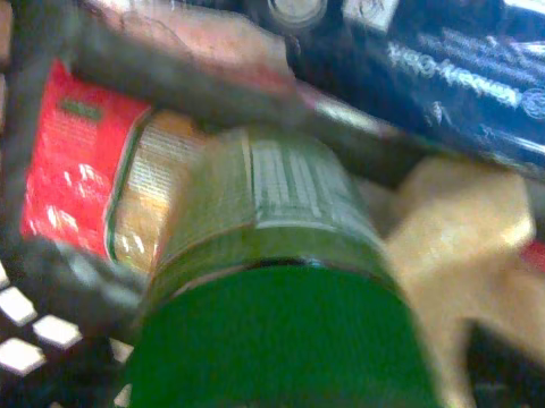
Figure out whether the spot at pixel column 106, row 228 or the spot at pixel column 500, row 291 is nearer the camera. The spot at pixel column 500, row 291
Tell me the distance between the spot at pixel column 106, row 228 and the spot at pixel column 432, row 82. 16.6 centimetres
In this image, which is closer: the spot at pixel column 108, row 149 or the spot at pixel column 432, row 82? The spot at pixel column 432, row 82
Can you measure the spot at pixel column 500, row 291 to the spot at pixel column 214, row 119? 15.4 centimetres
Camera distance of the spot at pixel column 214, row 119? 19.9 centimetres
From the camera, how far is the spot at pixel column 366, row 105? 12.5 centimetres
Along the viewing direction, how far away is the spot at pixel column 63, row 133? 18.8 centimetres
